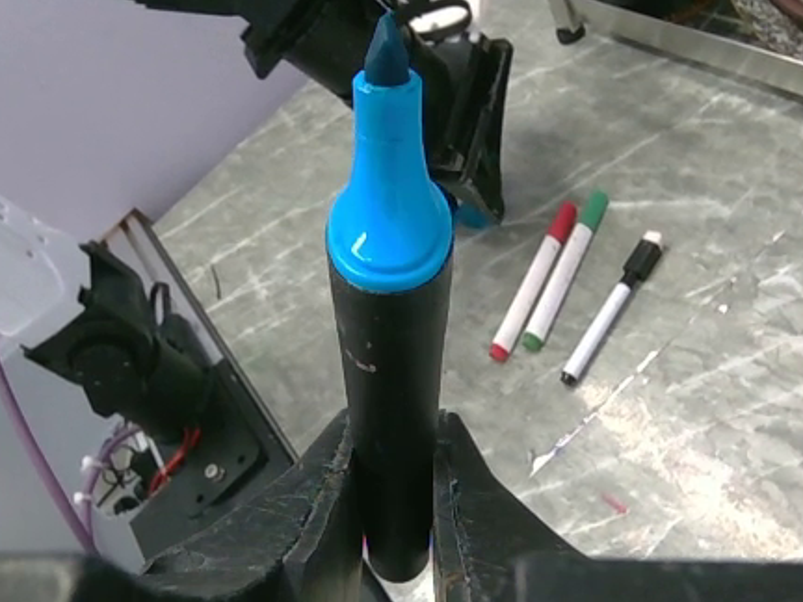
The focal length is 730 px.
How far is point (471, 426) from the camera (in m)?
0.458
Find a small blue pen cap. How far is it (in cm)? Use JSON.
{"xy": [387, 235], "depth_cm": 8.8}
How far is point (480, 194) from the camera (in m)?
0.487
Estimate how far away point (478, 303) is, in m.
0.505
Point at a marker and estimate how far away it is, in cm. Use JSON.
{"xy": [647, 249], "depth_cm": 45.1}
